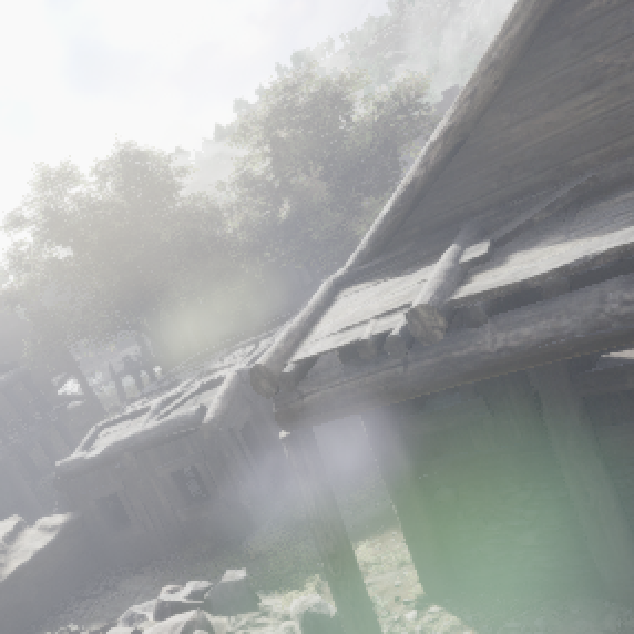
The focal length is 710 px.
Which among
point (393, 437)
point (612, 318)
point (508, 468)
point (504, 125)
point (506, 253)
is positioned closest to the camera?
point (612, 318)

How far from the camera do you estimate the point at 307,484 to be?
8.52 m

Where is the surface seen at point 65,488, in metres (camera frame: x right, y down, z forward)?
(-6.21, 4.26, 16.62)

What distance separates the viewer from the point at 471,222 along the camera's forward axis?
29.5 ft

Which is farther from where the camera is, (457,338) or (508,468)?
(508,468)

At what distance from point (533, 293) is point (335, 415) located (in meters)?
2.76

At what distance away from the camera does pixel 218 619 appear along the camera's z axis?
1037 centimetres

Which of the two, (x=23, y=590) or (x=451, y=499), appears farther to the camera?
(x=23, y=590)

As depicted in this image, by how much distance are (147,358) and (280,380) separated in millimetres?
34086

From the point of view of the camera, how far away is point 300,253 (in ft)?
90.0

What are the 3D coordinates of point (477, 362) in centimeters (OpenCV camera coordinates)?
(153, 48, 704)

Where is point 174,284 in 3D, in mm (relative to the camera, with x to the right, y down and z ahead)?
(-6531, -1304, 31722)

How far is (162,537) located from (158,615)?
542 centimetres

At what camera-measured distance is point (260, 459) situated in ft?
54.6

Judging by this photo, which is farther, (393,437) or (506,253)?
(393,437)

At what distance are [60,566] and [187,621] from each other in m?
7.79

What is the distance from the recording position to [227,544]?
1542 cm

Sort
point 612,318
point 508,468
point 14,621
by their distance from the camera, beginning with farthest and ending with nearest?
point 14,621, point 508,468, point 612,318

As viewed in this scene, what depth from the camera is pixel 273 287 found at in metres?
39.1

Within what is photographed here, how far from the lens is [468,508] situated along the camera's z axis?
10080mm

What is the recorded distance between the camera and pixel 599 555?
8.95 meters

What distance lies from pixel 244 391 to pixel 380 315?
375 inches

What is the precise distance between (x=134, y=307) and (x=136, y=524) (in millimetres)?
15677
